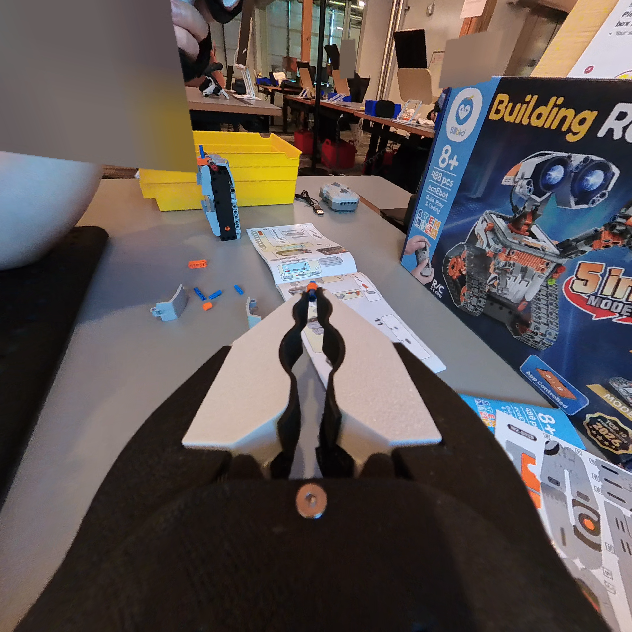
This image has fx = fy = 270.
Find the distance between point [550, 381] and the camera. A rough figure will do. 9 inches.
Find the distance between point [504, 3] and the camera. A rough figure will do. 164 inches.
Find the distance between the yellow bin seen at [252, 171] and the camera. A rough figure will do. 20 inches.
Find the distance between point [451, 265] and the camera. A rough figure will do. 13 inches.
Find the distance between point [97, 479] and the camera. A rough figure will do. 7 inches.
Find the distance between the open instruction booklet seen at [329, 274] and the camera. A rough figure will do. 15 inches.
